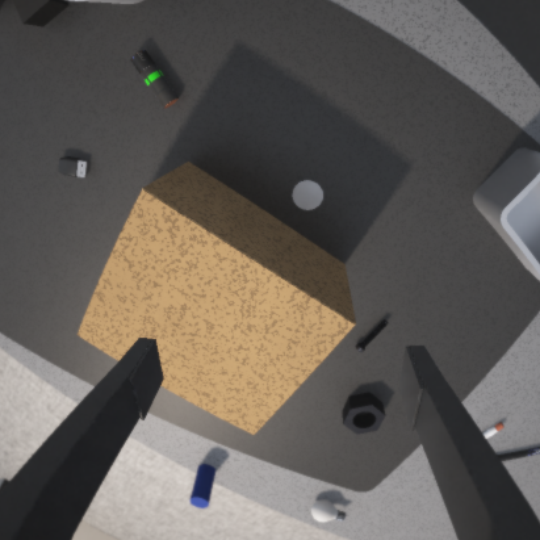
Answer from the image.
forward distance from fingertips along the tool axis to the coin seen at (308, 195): 0.208m
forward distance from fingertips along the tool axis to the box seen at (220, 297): 0.112m
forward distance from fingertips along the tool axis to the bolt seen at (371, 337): 0.207m
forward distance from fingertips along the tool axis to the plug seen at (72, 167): 0.199m
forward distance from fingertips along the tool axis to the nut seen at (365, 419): 0.208m
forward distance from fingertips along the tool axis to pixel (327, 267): 0.178m
